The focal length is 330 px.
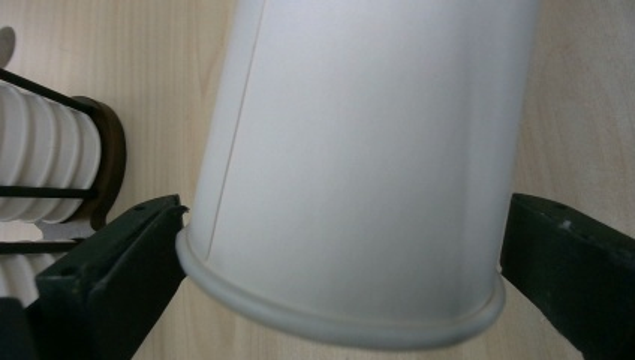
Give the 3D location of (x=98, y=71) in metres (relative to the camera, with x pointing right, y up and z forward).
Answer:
(-0.177, 0.088, 0.259)

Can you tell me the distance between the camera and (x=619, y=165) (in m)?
0.13

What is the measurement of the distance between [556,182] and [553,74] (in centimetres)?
4.8

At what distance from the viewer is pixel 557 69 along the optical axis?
14.0 centimetres

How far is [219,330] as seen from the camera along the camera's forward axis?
18.5 centimetres

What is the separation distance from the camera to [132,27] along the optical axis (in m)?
0.25

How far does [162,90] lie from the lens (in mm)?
229

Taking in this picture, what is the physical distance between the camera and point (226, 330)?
18.3 centimetres

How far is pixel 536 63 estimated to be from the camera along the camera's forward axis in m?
0.14

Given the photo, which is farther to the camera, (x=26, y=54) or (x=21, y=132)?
(x=26, y=54)

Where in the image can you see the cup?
[360,164]

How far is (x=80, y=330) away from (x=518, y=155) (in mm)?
159

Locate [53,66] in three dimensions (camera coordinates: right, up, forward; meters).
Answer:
(-0.233, 0.100, 0.283)

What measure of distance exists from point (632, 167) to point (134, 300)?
0.17 metres

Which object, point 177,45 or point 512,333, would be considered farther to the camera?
point 177,45

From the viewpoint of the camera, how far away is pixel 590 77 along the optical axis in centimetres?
13.5

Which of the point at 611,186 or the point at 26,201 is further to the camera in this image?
the point at 26,201

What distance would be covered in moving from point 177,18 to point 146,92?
58mm
